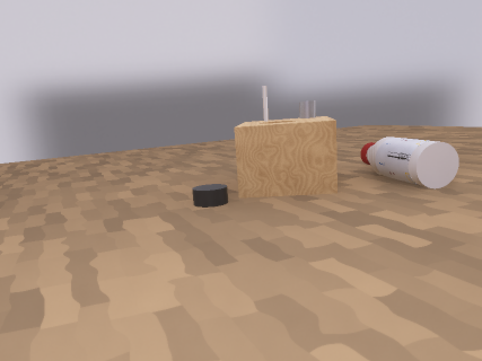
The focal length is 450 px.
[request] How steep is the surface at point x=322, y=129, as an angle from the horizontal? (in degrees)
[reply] 90
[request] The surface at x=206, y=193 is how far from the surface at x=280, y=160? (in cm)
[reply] 9.1
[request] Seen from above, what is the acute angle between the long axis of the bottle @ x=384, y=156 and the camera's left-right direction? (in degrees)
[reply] 78
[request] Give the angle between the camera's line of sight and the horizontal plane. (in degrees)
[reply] 9
